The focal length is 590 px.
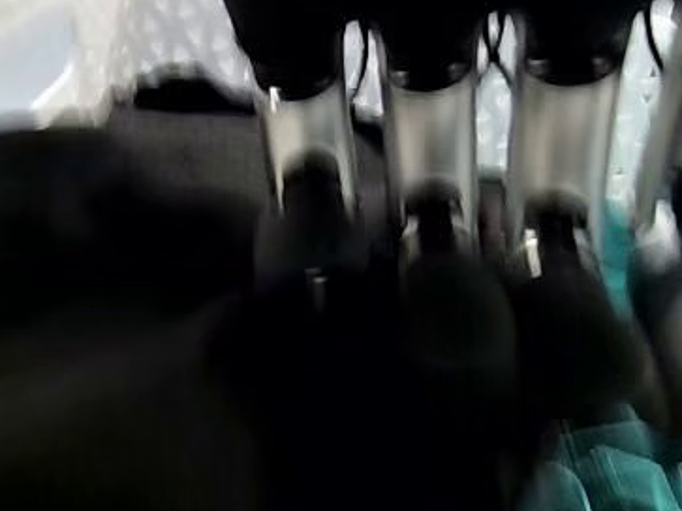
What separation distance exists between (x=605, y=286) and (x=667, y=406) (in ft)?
0.06

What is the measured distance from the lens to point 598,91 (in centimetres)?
8.4

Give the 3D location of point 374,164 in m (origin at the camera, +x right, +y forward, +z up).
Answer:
(0.008, 0.145, 0.023)

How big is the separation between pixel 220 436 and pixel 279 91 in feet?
0.17

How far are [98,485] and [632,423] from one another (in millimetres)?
76

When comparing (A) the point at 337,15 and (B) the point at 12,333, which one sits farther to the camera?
(B) the point at 12,333

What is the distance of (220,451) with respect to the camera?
0.268 ft

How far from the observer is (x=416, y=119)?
0.09 meters

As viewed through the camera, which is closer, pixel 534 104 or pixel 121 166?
pixel 534 104

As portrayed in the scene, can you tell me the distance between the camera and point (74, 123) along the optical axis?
0.14 m

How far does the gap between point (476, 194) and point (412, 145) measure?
17 mm

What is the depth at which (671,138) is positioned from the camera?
3.42 inches

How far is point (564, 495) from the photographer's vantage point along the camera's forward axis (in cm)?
8.2

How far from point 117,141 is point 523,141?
0.09 metres

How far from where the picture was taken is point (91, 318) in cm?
10.4

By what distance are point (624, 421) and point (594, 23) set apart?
0.06m

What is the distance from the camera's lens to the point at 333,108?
9.2 centimetres

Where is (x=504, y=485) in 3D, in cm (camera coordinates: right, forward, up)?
(2.2, 8.1, -3.1)

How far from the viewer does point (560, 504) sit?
8.1 cm

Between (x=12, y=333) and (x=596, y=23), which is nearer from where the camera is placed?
(x=596, y=23)

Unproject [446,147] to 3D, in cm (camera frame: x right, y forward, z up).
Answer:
(1.7, 9.7, 1.8)
